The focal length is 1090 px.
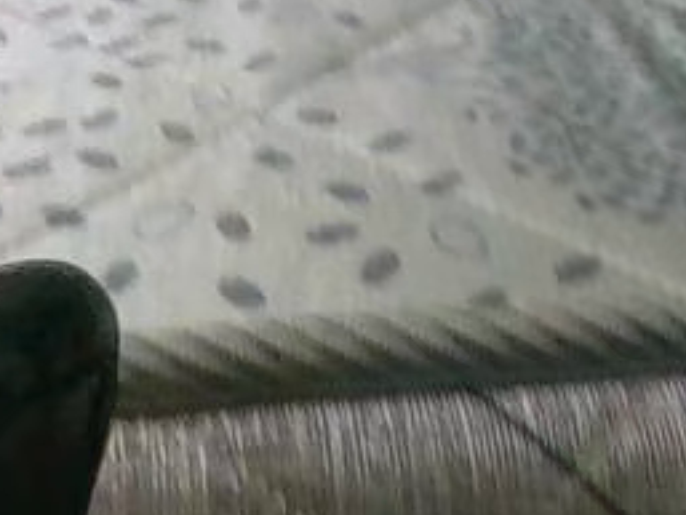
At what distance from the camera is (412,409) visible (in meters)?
0.157

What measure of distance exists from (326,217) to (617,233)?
0.050 m

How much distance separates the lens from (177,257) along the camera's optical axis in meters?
0.180

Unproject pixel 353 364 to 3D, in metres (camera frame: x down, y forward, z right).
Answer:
(0.016, 0.161, 0.002)

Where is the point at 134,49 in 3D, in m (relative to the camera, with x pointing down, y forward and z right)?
(-0.045, 0.240, -0.046)

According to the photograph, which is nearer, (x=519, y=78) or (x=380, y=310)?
(x=380, y=310)

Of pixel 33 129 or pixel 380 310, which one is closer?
pixel 380 310

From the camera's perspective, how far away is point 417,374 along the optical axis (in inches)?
6.28

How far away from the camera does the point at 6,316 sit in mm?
87

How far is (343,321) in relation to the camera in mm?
167

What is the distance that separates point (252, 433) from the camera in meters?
0.154

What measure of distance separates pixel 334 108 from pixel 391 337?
0.229 feet

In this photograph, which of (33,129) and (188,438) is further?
(33,129)

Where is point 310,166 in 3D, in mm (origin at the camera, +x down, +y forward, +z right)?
(-17, 201, -6)

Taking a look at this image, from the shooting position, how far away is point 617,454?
0.156 meters

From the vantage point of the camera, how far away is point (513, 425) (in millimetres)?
156

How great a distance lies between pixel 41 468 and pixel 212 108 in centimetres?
14.4

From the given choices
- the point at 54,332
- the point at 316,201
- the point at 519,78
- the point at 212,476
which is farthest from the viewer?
the point at 519,78

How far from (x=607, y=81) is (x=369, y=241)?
0.076 meters

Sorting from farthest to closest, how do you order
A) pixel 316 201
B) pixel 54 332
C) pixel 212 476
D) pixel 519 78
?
1. pixel 519 78
2. pixel 316 201
3. pixel 212 476
4. pixel 54 332

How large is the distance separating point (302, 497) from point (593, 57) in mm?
128

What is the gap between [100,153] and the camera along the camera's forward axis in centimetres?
20.6

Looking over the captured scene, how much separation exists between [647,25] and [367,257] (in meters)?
0.110
